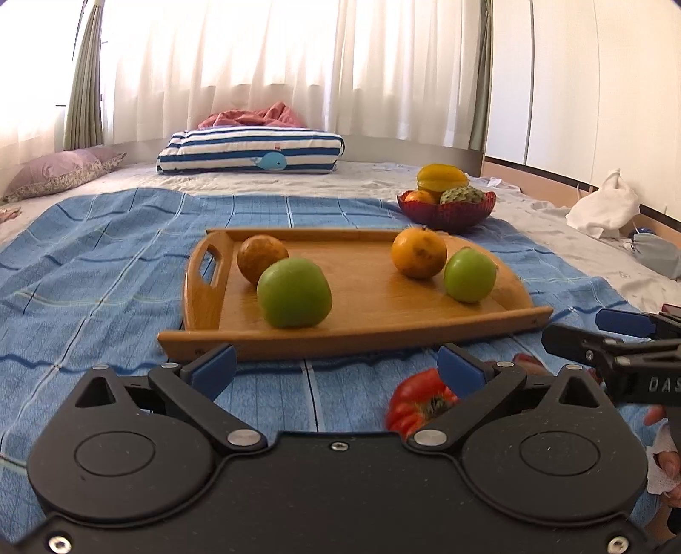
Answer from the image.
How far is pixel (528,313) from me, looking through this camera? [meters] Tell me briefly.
Somewhere near 0.28 m.

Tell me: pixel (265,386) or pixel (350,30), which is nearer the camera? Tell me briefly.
Pixel (265,386) is nearer.

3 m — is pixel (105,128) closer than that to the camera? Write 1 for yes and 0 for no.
1

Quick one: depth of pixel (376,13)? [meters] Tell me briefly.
1.34 m.

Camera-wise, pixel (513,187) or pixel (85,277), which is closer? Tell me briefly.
Pretty sure it's pixel (85,277).

